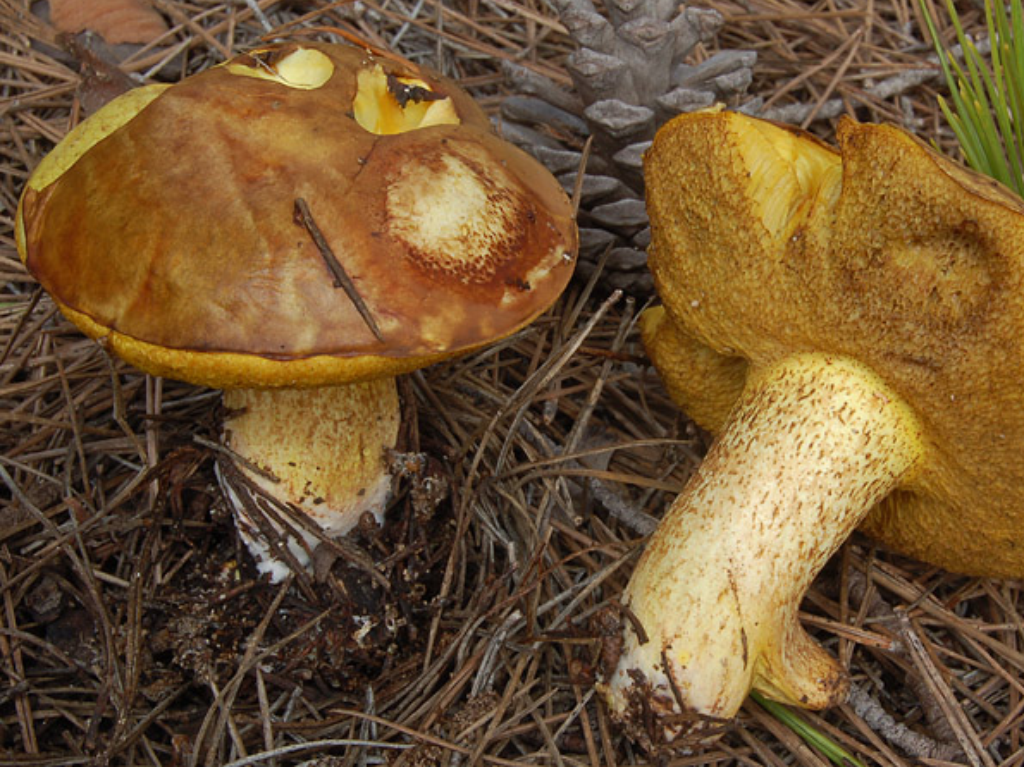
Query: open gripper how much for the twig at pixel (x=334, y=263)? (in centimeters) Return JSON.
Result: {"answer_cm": 0.2}
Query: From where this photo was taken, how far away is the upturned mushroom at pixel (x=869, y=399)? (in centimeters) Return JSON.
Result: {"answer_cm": 26.4}
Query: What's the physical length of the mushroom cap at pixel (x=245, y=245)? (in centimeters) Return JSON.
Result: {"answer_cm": 10.2}
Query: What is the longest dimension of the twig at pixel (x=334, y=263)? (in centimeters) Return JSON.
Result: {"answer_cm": 3.0}
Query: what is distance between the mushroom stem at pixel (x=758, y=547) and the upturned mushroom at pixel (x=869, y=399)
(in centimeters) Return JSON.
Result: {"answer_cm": 3.8}
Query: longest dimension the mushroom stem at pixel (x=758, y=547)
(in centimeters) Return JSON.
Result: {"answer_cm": 8.8}
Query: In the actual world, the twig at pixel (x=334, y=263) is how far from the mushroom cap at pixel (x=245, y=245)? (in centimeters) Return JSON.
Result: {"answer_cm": 1.6}
